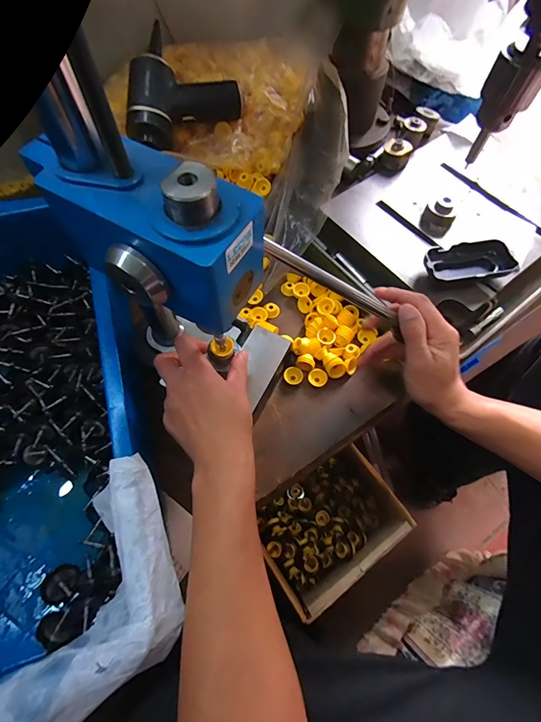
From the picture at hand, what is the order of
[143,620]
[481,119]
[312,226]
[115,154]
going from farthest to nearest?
[312,226] > [481,119] > [143,620] > [115,154]

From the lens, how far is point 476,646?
0.433m

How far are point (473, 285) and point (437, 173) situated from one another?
0.208 metres

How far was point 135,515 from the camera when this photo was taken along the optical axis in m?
0.266

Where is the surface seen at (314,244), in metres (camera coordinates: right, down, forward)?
(0.064, -0.168, 0.503)

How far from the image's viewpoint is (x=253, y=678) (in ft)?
0.707

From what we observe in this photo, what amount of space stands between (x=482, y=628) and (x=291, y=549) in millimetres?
275

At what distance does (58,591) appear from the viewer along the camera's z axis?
328mm

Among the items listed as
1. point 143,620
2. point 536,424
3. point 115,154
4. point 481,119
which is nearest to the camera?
point 115,154

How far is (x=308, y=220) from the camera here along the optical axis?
0.508 m

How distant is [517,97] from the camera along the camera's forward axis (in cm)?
33.5

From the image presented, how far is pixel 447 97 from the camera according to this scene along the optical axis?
2.049 ft

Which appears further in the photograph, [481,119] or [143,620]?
[481,119]

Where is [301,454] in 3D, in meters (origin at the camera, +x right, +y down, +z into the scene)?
(0.038, 0.113, 0.419)

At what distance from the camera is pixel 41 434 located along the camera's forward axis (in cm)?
38.7

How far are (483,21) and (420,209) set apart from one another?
48.3cm

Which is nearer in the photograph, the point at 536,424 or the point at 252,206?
the point at 252,206

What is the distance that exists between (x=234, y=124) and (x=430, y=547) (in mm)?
877

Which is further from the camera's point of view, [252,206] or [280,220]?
[280,220]

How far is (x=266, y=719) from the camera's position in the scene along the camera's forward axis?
0.673 ft

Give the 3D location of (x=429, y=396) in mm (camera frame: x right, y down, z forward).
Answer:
(162, 36, 354)

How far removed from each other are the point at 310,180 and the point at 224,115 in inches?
5.92

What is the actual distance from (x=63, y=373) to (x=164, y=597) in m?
0.285
